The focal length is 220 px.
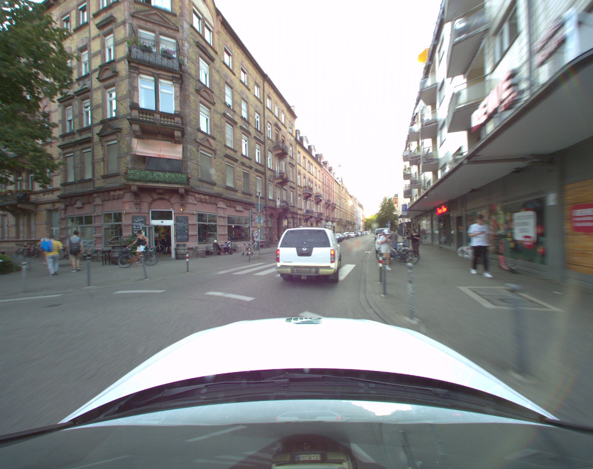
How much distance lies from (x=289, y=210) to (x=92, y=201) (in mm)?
19409

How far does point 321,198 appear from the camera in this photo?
4271 centimetres

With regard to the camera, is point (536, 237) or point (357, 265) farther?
point (357, 265)

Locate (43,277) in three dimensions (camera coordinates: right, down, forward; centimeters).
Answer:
(-1050, 180, 905)

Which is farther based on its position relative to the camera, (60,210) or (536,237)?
(60,210)

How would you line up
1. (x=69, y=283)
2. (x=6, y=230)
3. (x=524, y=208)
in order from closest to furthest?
(x=524, y=208) → (x=69, y=283) → (x=6, y=230)

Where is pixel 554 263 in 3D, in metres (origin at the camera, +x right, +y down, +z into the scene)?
(6.78, 0.80, 5.92)

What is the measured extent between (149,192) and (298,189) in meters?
22.6

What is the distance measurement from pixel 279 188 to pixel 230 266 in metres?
17.6

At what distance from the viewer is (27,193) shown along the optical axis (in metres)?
16.8

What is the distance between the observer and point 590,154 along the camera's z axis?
4.89 meters

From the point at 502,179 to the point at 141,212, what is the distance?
1806cm

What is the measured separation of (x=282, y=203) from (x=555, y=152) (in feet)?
78.7

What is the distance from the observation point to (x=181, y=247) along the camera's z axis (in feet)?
44.7

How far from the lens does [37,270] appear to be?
11.0 meters

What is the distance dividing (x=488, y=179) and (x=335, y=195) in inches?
2041

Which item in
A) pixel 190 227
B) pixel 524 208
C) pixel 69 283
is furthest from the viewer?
pixel 190 227

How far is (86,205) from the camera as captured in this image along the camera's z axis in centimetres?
1515

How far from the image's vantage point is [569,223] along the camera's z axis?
18.2 feet

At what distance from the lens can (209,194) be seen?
53.1 ft

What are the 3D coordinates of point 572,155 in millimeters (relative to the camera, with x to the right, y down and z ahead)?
(6570, -1852, 5363)

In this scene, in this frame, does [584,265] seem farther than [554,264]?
No

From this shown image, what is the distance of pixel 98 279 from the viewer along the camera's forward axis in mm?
8513
